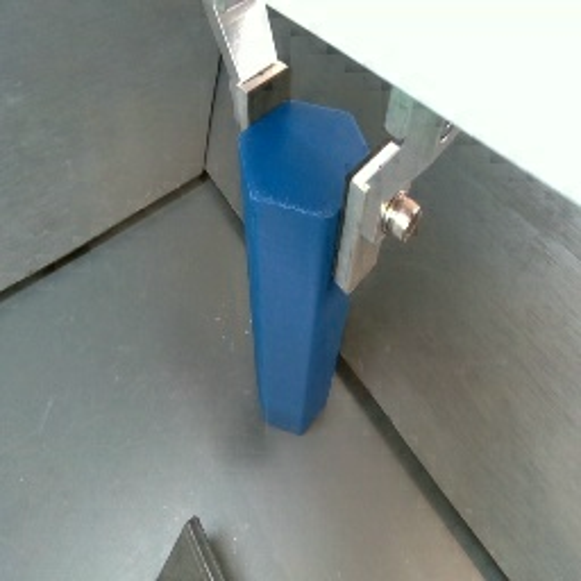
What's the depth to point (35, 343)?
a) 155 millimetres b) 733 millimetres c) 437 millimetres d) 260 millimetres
d
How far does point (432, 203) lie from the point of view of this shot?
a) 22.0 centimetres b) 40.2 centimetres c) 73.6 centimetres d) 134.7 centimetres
a
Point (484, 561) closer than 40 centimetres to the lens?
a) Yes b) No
a
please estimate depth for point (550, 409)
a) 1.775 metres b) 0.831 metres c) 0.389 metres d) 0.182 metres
d
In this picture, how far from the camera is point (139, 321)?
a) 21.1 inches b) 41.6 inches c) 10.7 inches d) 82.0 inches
c
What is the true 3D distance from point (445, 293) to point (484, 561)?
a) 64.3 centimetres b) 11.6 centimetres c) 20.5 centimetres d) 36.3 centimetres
b
